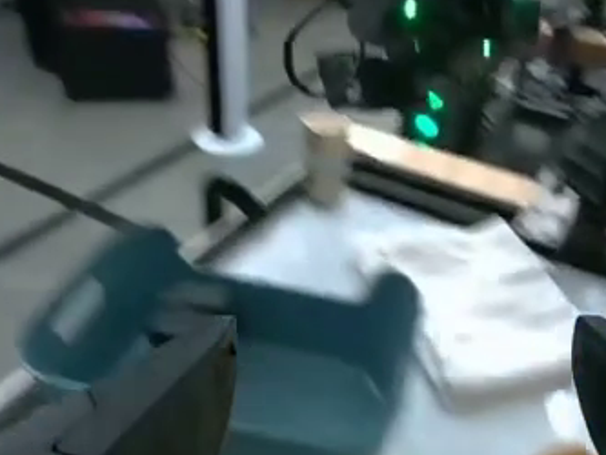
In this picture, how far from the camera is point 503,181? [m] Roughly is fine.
0.85 meters.
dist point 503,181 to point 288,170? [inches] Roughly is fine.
65 inches.
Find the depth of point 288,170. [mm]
2444 millimeters.
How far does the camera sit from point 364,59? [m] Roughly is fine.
0.51 meters.
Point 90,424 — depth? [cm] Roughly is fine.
7 centimeters.
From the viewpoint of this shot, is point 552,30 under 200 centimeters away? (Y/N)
Y.
